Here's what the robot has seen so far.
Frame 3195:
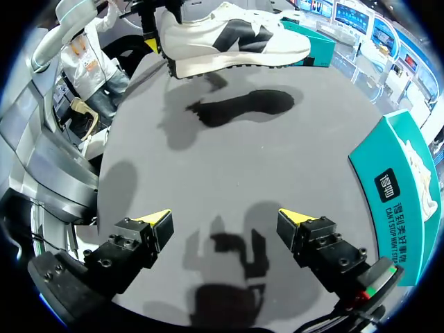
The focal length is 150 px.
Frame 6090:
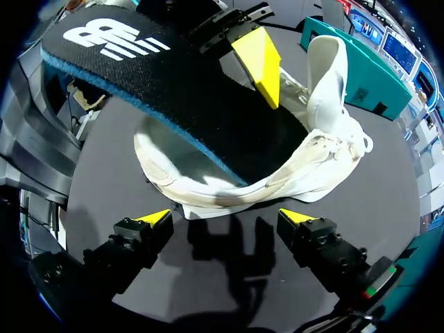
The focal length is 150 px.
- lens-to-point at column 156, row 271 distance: 13 cm
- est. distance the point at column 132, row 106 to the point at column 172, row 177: 27 cm
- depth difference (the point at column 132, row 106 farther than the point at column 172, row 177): 17 cm
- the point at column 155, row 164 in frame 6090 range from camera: 8 cm
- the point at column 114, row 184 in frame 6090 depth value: 19 cm
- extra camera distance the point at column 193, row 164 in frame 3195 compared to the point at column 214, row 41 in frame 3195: 12 cm
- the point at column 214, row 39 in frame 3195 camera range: 16 cm
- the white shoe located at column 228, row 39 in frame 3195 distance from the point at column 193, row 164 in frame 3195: 23 cm
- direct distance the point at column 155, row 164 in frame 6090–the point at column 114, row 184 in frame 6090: 18 cm
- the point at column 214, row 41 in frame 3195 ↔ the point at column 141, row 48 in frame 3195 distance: 260 cm
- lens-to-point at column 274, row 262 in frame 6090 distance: 14 cm
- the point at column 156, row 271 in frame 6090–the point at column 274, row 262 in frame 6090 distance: 15 cm
